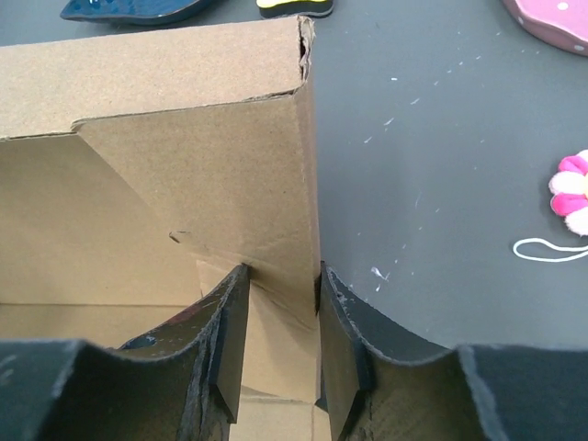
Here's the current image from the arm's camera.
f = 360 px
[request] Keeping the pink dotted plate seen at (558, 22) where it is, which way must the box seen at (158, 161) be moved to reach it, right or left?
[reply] right
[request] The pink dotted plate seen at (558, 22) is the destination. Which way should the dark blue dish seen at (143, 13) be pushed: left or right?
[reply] right
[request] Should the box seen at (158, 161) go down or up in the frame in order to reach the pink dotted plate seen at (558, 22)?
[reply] up
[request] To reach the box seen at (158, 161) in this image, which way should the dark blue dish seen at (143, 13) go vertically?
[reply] down
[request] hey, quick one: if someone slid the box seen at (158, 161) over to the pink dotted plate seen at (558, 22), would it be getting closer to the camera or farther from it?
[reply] farther
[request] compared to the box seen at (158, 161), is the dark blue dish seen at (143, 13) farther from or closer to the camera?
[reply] farther
